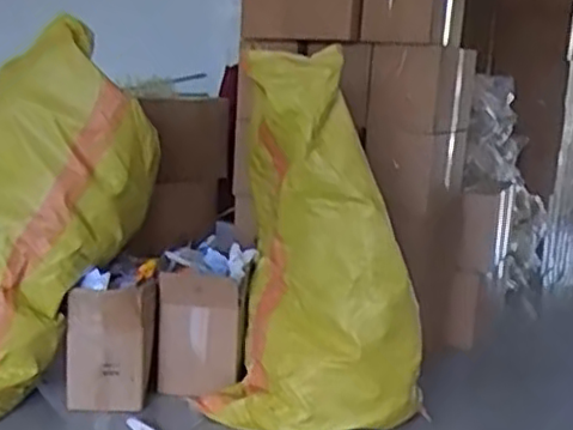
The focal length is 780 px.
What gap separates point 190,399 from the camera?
6.043 feet

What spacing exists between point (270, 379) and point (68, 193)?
59.7 cm

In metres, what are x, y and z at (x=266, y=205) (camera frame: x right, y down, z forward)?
(-0.047, -0.022, 1.806)

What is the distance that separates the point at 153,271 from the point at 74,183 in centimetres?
29.7

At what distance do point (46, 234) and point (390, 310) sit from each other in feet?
2.48

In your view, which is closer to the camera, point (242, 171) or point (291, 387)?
point (291, 387)

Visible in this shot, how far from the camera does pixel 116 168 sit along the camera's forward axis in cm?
161.7

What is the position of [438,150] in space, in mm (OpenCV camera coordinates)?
(371, -158, 1940)

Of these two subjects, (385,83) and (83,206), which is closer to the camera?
(83,206)

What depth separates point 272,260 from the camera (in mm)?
1800

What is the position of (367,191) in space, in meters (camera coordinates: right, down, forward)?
(0.166, -0.049, 1.611)

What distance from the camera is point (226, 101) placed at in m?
2.04

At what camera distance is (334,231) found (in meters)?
1.64

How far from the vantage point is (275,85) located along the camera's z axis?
151.9 cm

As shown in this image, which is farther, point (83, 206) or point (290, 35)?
point (290, 35)

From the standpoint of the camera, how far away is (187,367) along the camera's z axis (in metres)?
1.83

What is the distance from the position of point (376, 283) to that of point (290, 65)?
48.0 centimetres

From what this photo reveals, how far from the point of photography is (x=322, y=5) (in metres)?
1.82

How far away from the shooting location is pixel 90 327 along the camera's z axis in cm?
172.0

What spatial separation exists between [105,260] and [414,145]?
78.3 centimetres

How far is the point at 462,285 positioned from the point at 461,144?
441mm
